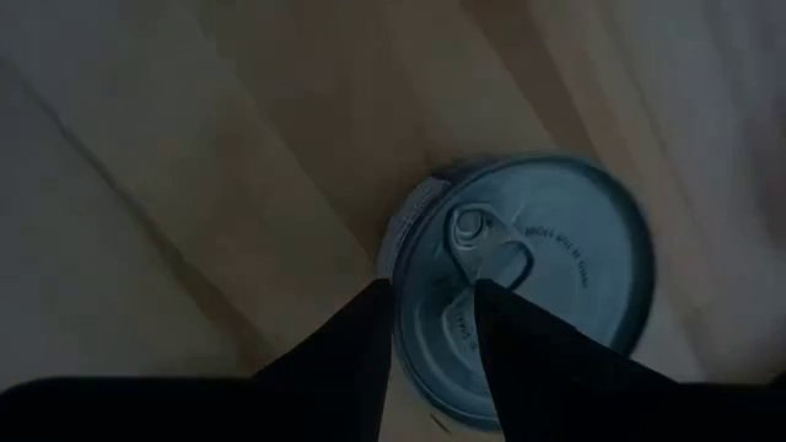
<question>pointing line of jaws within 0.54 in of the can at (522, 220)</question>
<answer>no</answer>
